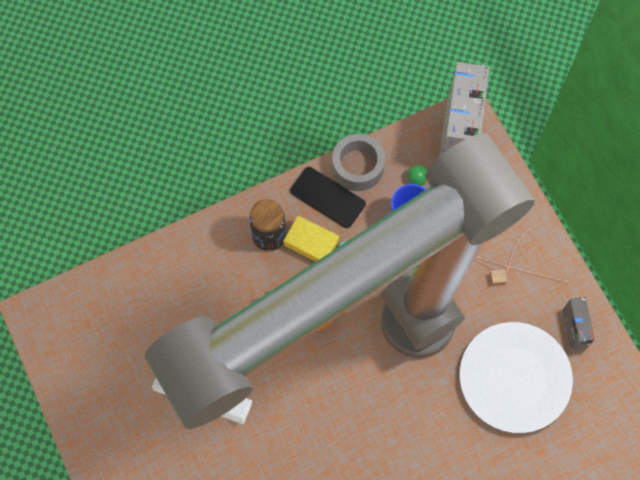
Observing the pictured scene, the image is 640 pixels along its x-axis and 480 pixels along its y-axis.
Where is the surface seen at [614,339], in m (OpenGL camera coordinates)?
(0.571, -0.193, -2.221)

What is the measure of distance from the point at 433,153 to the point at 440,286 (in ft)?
1.695

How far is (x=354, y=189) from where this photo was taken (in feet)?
7.598

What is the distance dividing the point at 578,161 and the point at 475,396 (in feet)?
2.841

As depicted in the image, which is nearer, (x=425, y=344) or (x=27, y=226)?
(x=425, y=344)

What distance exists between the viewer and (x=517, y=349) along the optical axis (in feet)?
7.248

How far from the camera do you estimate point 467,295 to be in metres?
2.250

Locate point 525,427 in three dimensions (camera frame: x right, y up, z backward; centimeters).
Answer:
(38.5, -35.1, -214.3)

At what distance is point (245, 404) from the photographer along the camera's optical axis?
175.2 centimetres

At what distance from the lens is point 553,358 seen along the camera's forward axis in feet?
7.198

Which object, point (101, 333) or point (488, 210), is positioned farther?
point (101, 333)

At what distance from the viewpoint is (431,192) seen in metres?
1.617

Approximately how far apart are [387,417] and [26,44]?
5.512ft

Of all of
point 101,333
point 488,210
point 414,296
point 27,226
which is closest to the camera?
point 488,210

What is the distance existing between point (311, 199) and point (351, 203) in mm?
81

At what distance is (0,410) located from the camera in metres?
2.879

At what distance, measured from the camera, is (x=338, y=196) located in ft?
7.581

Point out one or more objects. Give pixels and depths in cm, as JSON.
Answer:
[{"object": "block", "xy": [498, 278], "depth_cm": 223.6}, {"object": "jar", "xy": [267, 225], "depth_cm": 216.7}]
